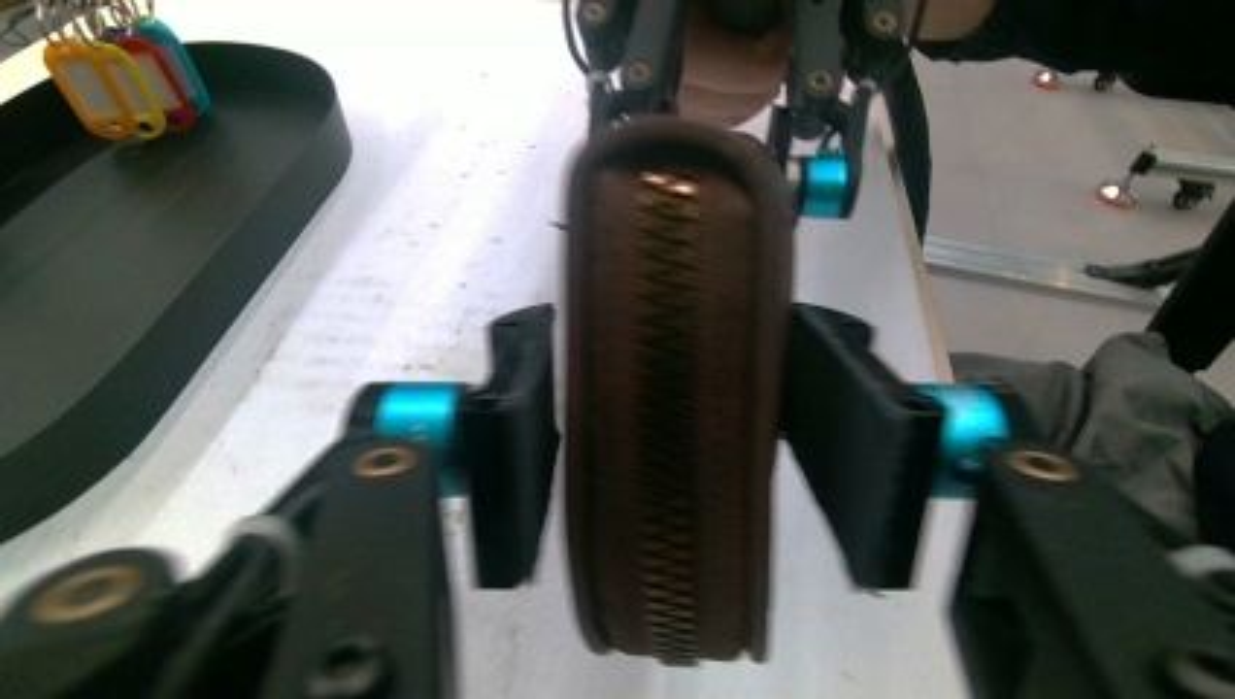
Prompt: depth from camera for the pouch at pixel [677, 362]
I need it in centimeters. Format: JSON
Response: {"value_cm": 8.8}

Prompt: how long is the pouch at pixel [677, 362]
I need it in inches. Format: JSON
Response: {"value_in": 3.2}

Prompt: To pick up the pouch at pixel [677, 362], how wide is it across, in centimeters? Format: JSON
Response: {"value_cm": 3.1}

